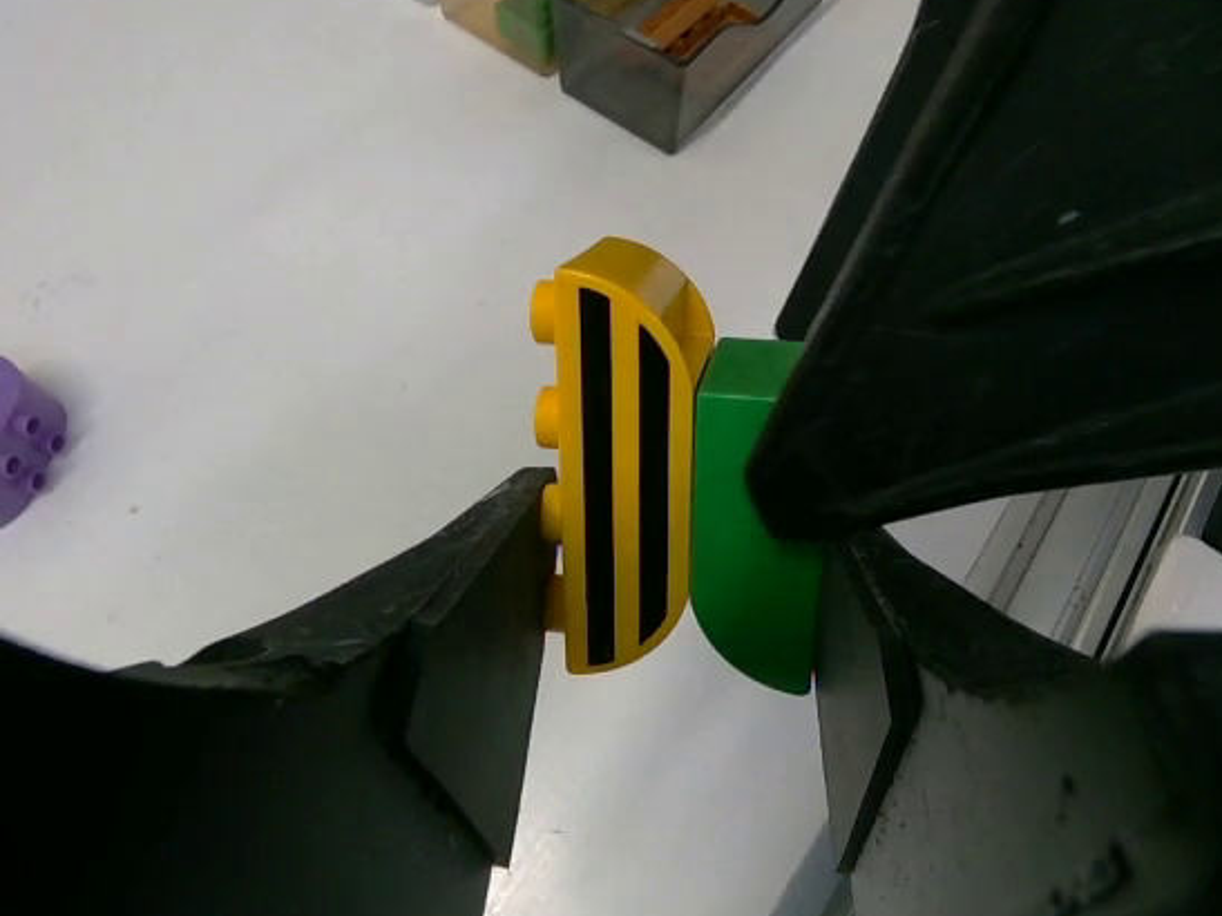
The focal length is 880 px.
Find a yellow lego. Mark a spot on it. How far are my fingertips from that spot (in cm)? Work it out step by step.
Where the fingertips would meet: at (679, 501), depth ≈ 14.9 cm
Yellow lego: at (622, 316), depth ≈ 11.7 cm
Forward = object depth - fingertip depth = 11.7 - 14.9 = -3.2 cm
Right of the fingertips ≈ -0.6 cm
Down from the fingertips ≈ -2.8 cm
Straight-line distance = sqrt(forward^2 + right^2 + down^2) = sqrt((-3.2)^2 + (-0.6)^2 + (-2.8)^2) = 4.3 cm
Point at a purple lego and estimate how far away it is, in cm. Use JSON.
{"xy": [32, 416], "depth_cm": 32.1}
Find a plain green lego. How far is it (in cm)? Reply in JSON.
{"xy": [751, 579], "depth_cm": 12.8}
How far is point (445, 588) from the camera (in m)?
0.094
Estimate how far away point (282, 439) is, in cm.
35.4
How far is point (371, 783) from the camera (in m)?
0.071
